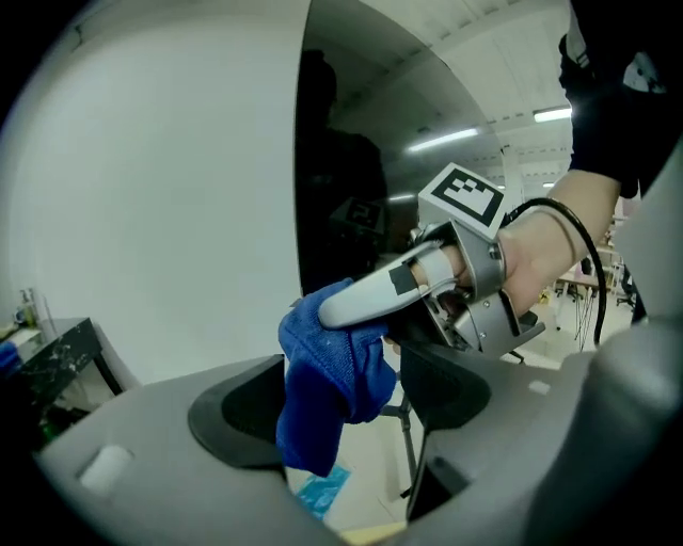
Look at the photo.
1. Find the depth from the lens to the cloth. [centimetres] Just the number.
10.5
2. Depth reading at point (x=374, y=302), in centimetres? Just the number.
12.0
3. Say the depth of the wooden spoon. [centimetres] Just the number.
No wooden spoon visible
